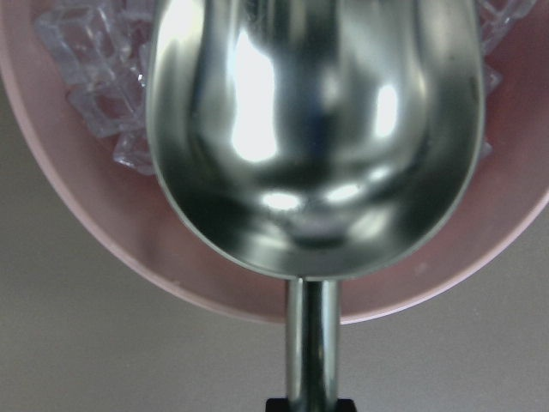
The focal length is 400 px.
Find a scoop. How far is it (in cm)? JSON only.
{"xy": [314, 128], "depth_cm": 11.2}
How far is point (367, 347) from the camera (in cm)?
24.5
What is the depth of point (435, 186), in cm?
11.8
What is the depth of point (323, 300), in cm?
11.1
